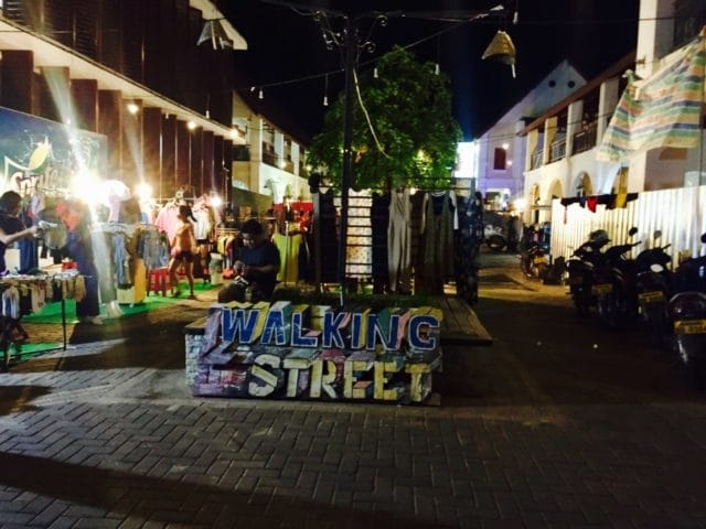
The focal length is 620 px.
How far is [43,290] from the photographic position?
7.48 metres

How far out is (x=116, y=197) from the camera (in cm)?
1321

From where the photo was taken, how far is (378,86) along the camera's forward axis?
22.1m

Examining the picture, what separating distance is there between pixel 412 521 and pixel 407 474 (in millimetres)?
714

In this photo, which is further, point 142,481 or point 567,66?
point 567,66

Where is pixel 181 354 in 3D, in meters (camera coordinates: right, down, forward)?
(-2.27, 1.19, 8.15)

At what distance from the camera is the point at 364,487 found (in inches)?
168

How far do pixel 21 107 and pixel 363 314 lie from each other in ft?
27.9

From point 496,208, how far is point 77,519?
141 ft

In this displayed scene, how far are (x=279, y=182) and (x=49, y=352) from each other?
104 ft

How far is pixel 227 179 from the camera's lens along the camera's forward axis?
24609mm

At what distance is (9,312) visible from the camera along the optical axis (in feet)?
23.3

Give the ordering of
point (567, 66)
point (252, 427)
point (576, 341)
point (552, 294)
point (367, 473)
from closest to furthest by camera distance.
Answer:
point (367, 473), point (252, 427), point (576, 341), point (552, 294), point (567, 66)

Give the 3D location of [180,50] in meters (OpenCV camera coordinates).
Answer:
(-5.23, -6.49, 18.67)

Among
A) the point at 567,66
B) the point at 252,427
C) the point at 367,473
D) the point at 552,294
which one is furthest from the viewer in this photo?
the point at 567,66

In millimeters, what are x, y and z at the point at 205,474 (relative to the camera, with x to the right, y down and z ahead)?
(-1060, 1513, 4441)

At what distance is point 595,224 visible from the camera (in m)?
14.5

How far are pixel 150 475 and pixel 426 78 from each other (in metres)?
20.0

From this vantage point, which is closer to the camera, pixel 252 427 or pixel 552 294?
pixel 252 427

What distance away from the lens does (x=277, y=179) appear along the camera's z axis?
38531mm

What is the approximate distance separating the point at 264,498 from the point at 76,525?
113 centimetres

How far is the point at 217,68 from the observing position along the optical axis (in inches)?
890

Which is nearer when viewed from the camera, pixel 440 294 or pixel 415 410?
pixel 415 410
